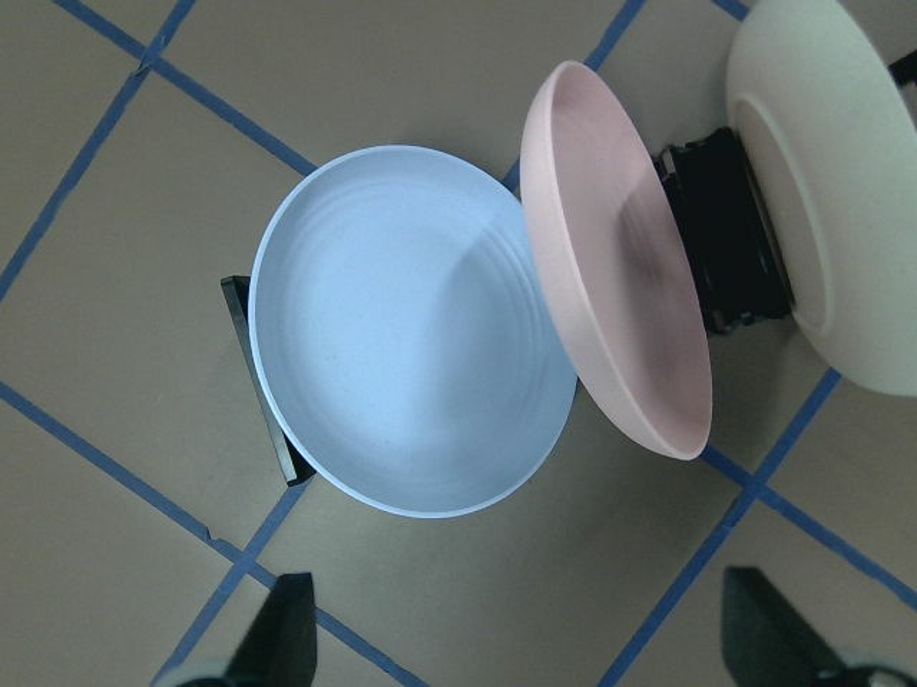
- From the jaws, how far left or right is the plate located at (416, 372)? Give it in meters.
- Left: 0.039 meters
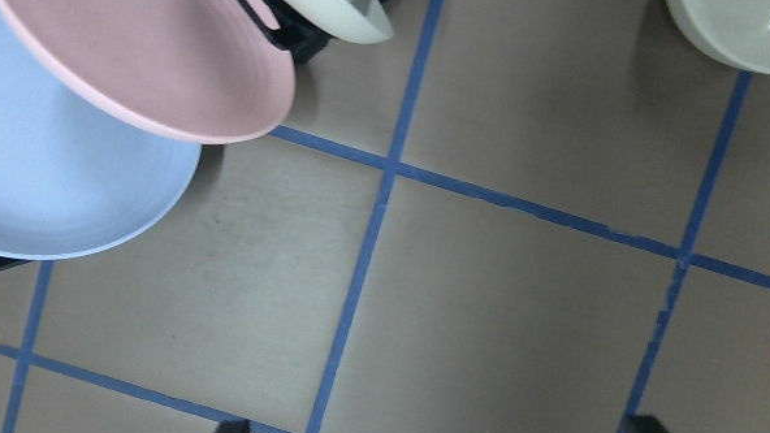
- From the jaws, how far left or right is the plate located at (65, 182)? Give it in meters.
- Left: 0.246 meters
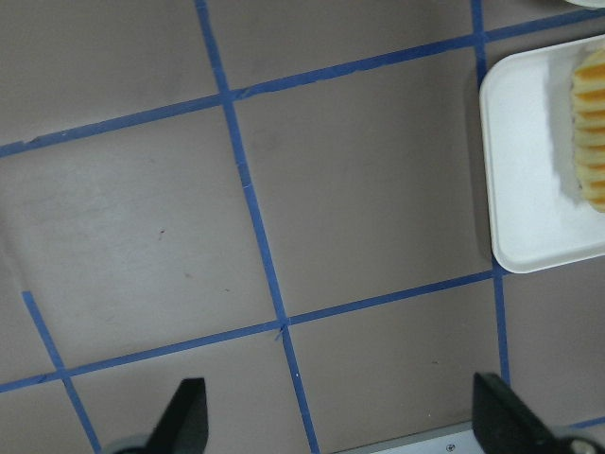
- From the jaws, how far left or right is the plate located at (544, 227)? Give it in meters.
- Right: 0.242 meters
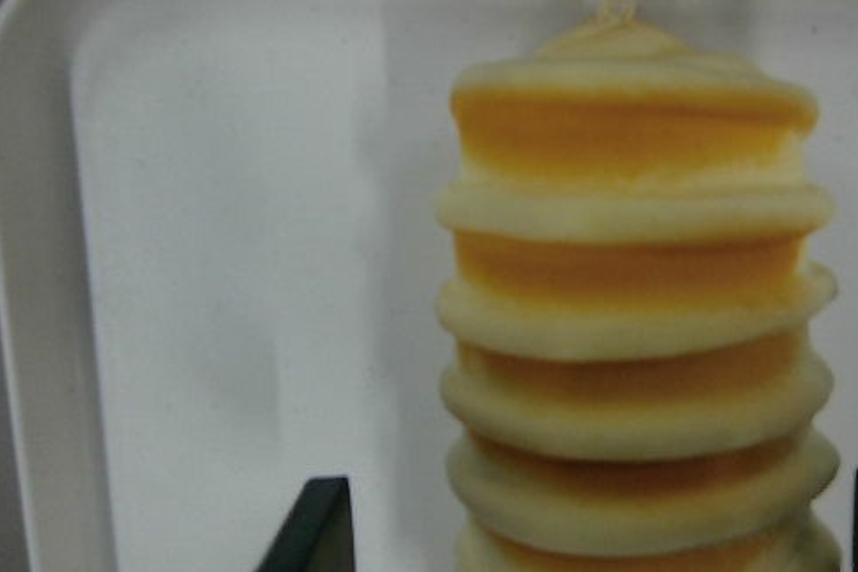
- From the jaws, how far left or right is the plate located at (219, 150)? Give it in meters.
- Left: 0.073 meters
